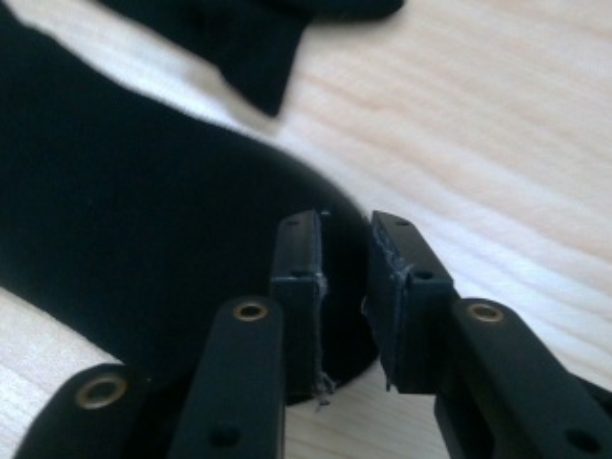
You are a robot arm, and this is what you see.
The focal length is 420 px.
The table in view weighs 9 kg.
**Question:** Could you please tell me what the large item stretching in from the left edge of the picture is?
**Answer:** It is a black piece of fabric with a rounded end that looks like a sock.

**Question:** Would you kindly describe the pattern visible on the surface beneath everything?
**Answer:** The surface has a pale, streaky wood grain.

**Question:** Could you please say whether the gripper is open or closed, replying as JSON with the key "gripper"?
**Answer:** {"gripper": "open"}

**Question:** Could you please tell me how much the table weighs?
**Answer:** The table weighs 9 kg.

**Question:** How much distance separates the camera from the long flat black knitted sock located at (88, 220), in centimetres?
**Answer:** 12.8

